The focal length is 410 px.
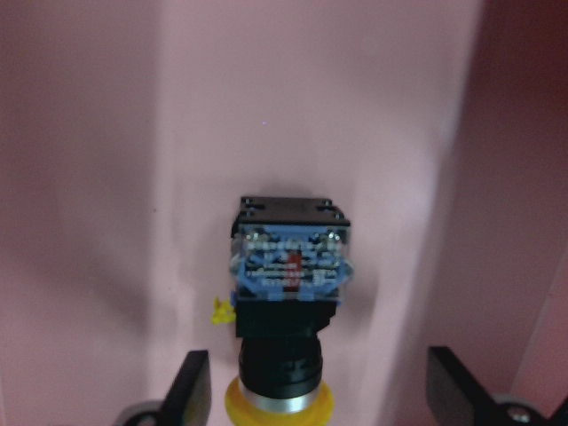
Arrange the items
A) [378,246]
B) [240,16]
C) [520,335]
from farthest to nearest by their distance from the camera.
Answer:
[520,335]
[378,246]
[240,16]

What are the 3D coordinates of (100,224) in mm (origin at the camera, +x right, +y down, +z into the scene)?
(-63, 4, 141)

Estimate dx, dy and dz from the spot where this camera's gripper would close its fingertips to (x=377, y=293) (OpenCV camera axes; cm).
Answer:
(2.4, -2.7, 0.1)

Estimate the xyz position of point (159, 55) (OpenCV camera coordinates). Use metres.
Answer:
(-0.038, -0.048, 0.125)

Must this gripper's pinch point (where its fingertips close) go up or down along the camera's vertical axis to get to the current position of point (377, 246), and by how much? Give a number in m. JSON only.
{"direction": "up", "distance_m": 0.046}

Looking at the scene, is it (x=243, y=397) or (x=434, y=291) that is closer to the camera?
(x=243, y=397)

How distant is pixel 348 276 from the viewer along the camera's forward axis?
0.411 feet

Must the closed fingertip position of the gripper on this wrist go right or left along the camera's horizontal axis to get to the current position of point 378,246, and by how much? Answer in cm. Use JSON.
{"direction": "right", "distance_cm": 2.3}

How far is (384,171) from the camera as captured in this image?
145 millimetres

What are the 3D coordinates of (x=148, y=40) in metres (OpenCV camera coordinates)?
(-0.041, -0.052, 0.123)

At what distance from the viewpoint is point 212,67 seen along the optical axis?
0.128 meters

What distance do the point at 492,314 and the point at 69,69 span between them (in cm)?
17.8

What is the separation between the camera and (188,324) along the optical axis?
158mm

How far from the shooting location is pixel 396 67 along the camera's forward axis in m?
0.133

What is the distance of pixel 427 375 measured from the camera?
131 millimetres

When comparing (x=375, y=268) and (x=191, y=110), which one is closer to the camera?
(x=191, y=110)

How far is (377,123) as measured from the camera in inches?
5.46

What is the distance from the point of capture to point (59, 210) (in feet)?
0.452

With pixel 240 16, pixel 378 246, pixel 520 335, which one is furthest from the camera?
pixel 520 335

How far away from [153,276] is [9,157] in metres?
0.060

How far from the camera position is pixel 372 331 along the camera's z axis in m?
0.168

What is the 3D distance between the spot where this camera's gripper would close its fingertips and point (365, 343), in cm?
2.3

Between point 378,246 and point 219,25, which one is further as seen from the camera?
point 378,246

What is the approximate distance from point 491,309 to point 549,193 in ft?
0.168

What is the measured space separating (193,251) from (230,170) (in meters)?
0.033

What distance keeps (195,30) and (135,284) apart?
89 mm

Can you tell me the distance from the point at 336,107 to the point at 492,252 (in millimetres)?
84
